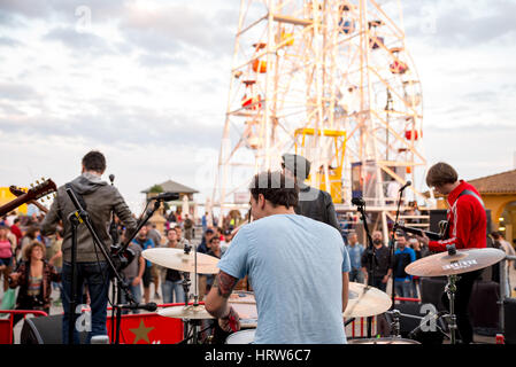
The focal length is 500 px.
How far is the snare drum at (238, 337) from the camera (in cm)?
300.6
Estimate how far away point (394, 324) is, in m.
4.63
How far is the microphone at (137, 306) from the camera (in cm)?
380.1
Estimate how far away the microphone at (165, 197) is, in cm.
437.1
